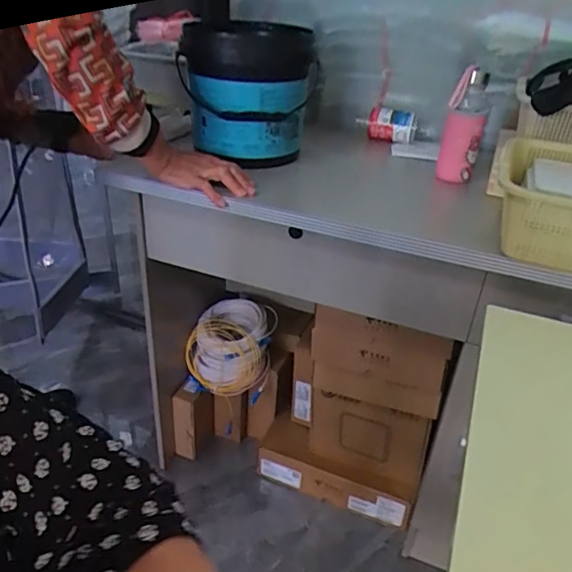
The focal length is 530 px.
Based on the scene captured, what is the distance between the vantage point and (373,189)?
1.105 metres

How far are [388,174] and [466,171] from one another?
7.58 inches

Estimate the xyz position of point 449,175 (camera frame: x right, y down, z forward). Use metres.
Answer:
(0.292, -0.198, 0.939)

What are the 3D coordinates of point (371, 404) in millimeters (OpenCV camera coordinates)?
(176, 244, 1088)

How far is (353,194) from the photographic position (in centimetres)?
112.5

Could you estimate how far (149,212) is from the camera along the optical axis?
94.1cm

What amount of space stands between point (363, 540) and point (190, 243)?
752mm

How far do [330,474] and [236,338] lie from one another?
382 millimetres

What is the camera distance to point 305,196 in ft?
3.613

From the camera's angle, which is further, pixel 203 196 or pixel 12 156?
pixel 12 156

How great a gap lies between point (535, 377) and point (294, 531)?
82.6 cm

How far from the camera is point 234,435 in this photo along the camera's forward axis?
1.376m

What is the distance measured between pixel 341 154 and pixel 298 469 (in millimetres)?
725

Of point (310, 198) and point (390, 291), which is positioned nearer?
point (390, 291)

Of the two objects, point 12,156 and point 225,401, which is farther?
point 12,156

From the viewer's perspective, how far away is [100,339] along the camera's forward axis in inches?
73.35

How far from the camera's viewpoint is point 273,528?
1.186 m

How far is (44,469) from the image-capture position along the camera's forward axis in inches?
10.52

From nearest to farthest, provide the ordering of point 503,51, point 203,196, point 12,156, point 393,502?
point 203,196, point 503,51, point 393,502, point 12,156

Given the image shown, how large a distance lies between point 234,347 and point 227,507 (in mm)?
378

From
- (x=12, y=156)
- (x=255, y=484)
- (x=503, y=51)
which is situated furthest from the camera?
(x=12, y=156)

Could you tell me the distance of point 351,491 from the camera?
47.13 inches

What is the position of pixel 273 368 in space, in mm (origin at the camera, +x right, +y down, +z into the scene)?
(-30, 204, 1302)
